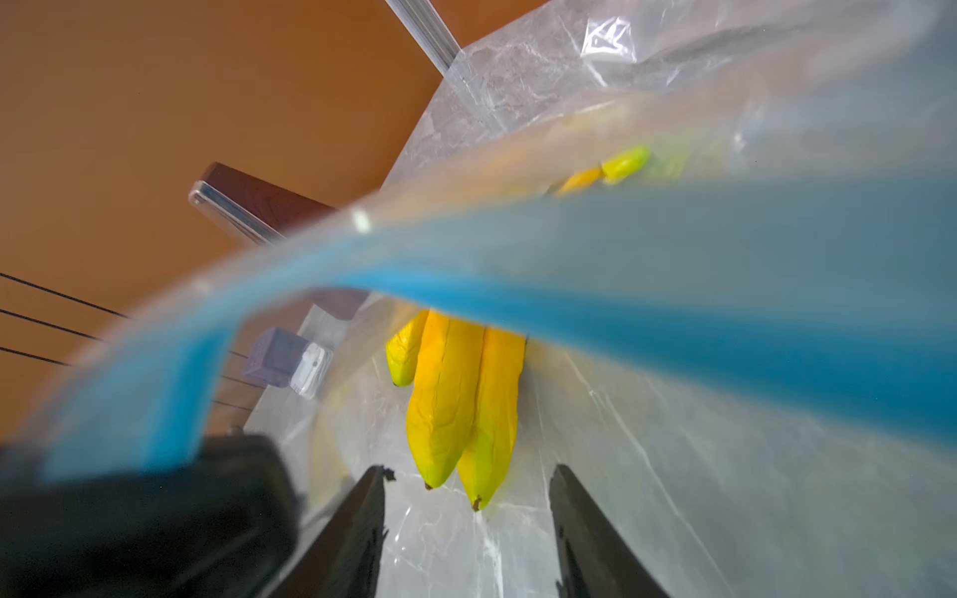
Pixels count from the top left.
Advance the TCP 2 cm along its approach direction: would it remain short of the banana at x=486, y=457?
Yes.

Does the ray from the fingers go within 3 cm of the banana at x=486, y=457?
No.

